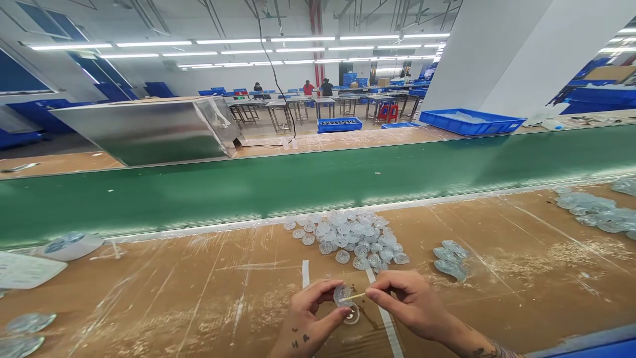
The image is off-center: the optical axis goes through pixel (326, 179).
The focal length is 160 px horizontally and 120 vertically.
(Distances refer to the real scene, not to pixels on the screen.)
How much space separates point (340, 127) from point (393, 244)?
217.1 centimetres

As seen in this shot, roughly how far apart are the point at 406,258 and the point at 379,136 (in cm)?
105.3

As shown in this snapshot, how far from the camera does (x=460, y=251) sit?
0.397m

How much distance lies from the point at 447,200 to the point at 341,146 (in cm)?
69.5

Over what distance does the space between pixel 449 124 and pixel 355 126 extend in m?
1.115

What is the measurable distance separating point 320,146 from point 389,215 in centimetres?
76.8

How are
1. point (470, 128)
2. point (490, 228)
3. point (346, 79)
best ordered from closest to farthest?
1. point (490, 228)
2. point (470, 128)
3. point (346, 79)

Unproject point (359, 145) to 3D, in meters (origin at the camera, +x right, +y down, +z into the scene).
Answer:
(0.219, -0.302, 1.033)

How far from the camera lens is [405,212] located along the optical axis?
527 mm

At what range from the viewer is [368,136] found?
118.7 centimetres

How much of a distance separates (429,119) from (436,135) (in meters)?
0.391

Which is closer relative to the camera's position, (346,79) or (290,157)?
(290,157)

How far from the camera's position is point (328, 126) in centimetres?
220.0

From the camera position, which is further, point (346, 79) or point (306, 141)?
point (346, 79)

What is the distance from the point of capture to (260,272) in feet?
1.277

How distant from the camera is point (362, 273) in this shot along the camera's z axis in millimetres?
370

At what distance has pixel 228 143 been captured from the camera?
3.378 ft

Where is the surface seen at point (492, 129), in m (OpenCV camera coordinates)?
(1.213, -0.489, 1.135)

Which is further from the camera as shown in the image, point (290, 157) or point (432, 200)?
point (290, 157)

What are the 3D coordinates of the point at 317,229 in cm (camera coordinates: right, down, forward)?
(-2.7, 19.3, 46.1)

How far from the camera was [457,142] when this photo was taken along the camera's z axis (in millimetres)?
1034

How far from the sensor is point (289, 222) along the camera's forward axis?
0.498 meters

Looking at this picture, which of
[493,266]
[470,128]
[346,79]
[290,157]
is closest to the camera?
[493,266]
